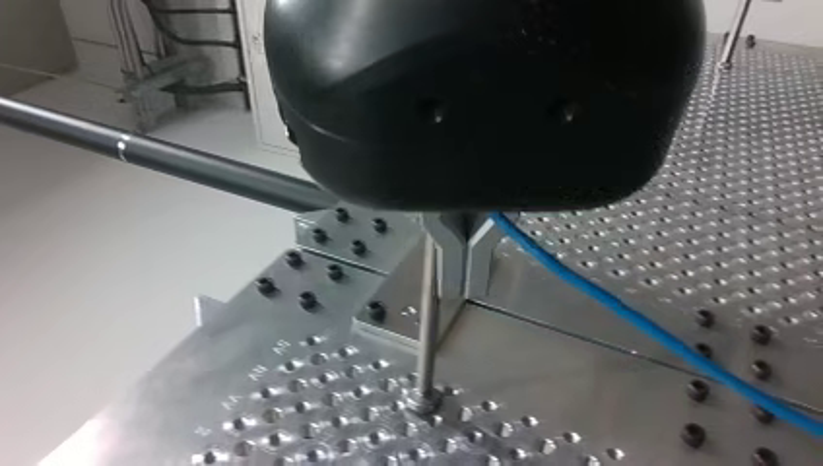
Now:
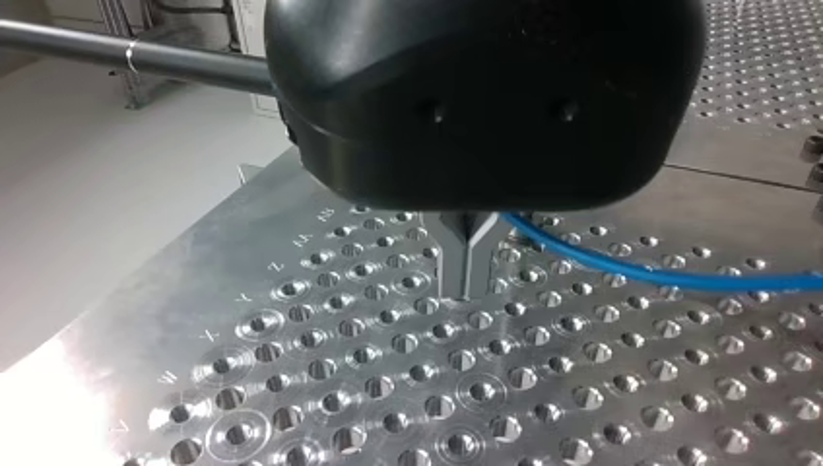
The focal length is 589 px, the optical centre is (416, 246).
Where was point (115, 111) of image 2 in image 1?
hidden
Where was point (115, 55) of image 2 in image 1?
[107, 145]
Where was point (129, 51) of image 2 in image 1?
[121, 143]
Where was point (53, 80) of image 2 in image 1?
[65, 99]
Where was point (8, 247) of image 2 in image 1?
[6, 269]
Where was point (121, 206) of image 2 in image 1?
[119, 234]
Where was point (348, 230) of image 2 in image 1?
[272, 390]
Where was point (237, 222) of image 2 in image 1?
[177, 375]
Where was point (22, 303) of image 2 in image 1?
[14, 328]
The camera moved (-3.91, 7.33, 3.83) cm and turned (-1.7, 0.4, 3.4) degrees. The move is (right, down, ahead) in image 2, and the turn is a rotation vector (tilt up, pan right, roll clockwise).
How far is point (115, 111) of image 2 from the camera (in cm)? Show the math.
Match in image 1: hidden, so can't triangulate
Depth ≈ 203.6 cm
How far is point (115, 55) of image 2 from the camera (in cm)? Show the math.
Match in image 1: (107, 145)
Lens distortion: small
With the camera's turn undone = (107, 145) rotated by (1.7, -0.4, -3.4) degrees = (94, 145)
Parallax in y = 145 - 55 = 90 px
Pixels from centre = 145 - 246 = -101 px
Depth = (focal length · move down - pixels from centre · move ahead) / parallax = (589 · 7.33 - (-101) · 3.83) / 90 = (4317.37 - (-386.83)) / 90 = 4704.2 / 90 = 52.3 cm
